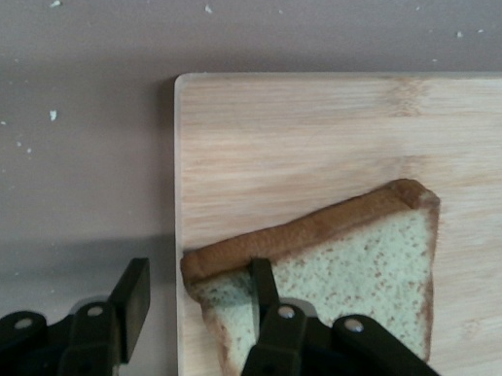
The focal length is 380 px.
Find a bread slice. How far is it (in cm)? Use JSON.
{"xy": [358, 255], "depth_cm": 16.4}
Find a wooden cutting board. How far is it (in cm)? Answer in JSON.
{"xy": [276, 147], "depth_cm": 15.7}
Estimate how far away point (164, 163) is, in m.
0.162
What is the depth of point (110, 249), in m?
0.171
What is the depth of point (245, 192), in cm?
16.1
